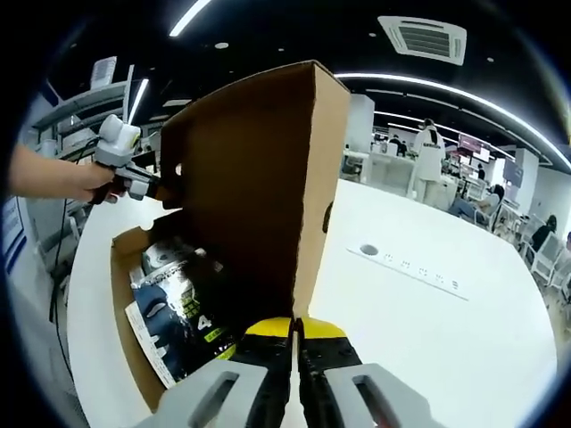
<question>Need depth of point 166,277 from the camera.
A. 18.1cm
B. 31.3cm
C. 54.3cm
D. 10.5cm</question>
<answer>A</answer>
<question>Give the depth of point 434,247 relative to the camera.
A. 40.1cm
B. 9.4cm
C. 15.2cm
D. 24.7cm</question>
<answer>A</answer>
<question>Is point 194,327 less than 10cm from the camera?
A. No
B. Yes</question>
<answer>A</answer>
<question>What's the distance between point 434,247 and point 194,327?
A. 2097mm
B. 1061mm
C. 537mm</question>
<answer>C</answer>
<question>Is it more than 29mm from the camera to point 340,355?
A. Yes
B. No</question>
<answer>A</answer>
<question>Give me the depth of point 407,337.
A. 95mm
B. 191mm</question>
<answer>B</answer>
